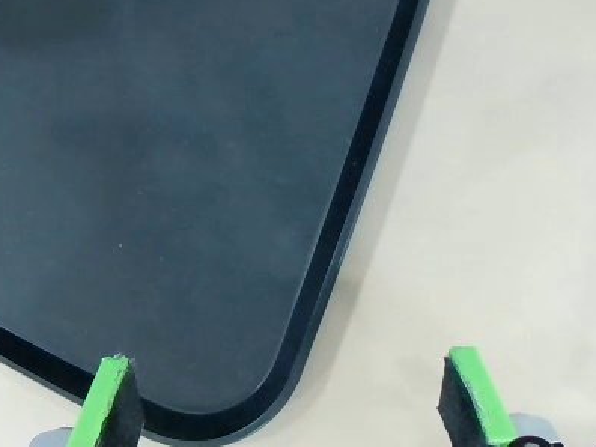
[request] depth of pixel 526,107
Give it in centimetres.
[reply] 24.5
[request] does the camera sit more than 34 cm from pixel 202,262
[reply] No
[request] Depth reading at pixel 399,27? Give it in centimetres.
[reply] 24.8
